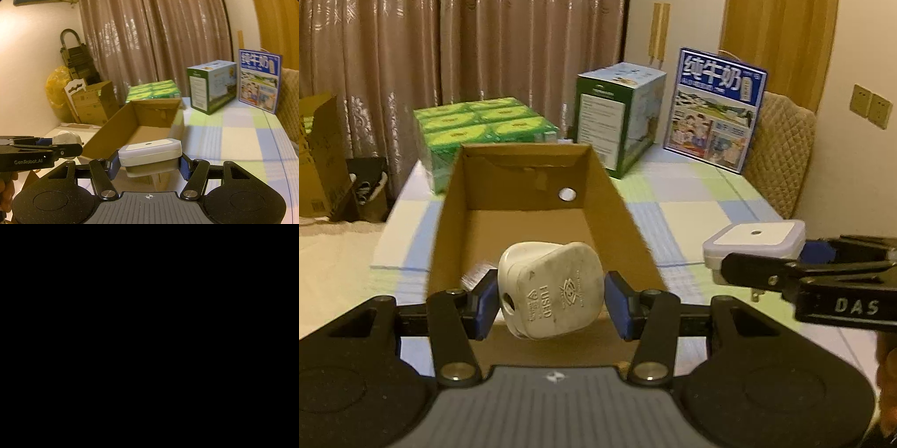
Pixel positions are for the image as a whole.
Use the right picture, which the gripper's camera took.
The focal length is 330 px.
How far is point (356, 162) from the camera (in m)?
1.537
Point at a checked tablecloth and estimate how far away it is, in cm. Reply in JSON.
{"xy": [687, 208], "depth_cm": 62.3}
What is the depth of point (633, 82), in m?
0.624
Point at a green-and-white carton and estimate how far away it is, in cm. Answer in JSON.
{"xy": [621, 116], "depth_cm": 62.9}
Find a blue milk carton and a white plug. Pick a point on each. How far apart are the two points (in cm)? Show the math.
Blue milk carton: pixel (716, 109), depth ≈ 72.4 cm
White plug: pixel (549, 289), depth ≈ 13.4 cm
Offset in the image plane ≈ 47.4 cm
Depth offset = 72.4 - 13.4 = 59.0 cm
Total distance = √(offset in the image plane² + depth offset²) = √(47.4² + 59.0²) = 75.7 cm
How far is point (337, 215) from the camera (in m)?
1.066
